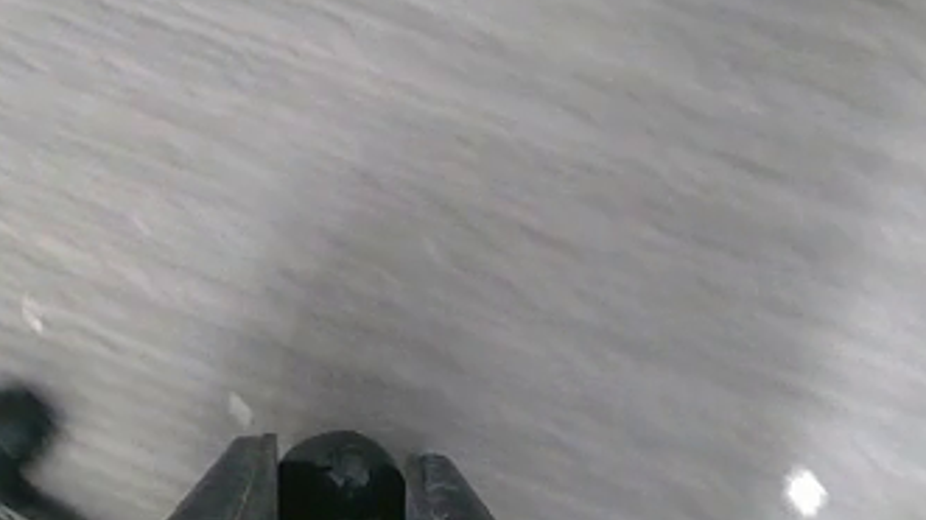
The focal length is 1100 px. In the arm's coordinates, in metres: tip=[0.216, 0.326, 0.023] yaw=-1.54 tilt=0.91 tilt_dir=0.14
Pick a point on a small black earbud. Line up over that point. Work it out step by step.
Small black earbud: pixel (339, 476)
Where the gripper would land: (339, 488)
Gap right in the image: about 0.001 m
Gap up in the image: about 0.002 m
Image right, in the arm's axes = (cos(yaw), sin(yaw)) = (cos(-1.54), sin(-1.54)) = (0.031, -1.000)
Image up, in the arm's axes = (-sin(yaw), cos(yaw)) = (1.000, 0.031)
Move = gap right * image right + gap up * image up = 0.001 * (0.031, -1.000) + 0.002 * (1.000, 0.031) = (0.002, -0.001) m
Goal = tip + move = (0.216, 0.326) + (0.002, -0.001) = (0.218, 0.325) m
Length of the move = sqrt(0.002^2 + (-0.001)^2) = 0.002 m
Lined up to begin with (within 0.02 m)? 0.002 < 0.02, so yes
